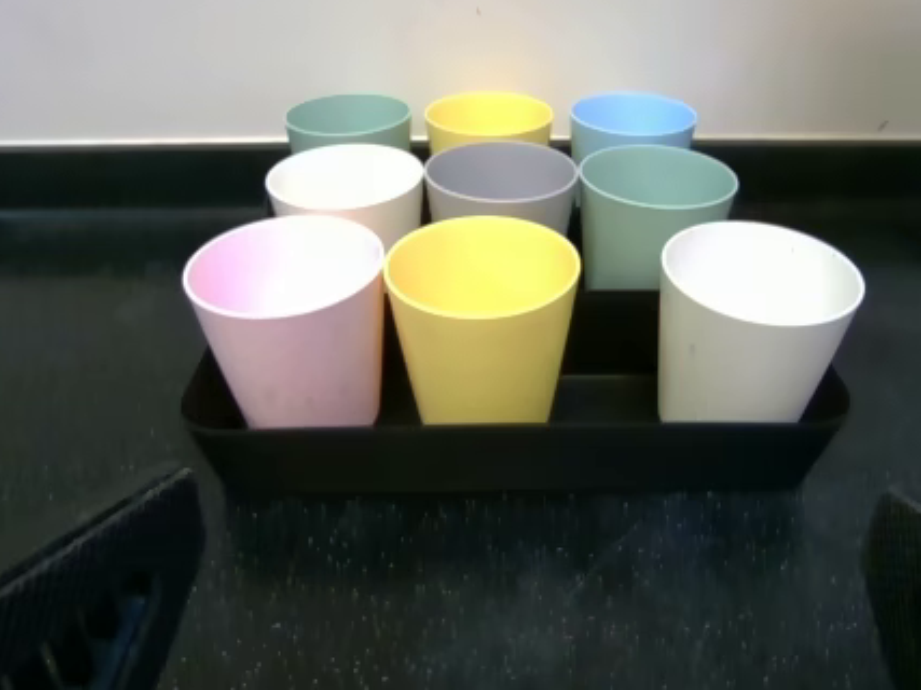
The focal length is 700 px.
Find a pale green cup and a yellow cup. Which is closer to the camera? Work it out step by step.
Pale green cup: pixel (656, 186), depth ≈ 36.9 cm
Yellow cup: pixel (484, 270), depth ≈ 30.5 cm
Comparison: 30.5 < 36.9
Closer to the camera: yellow cup
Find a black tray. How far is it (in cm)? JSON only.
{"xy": [605, 449], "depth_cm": 26.9}
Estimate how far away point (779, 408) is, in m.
0.261
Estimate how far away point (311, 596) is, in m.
0.248
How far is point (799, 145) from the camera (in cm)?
47.8
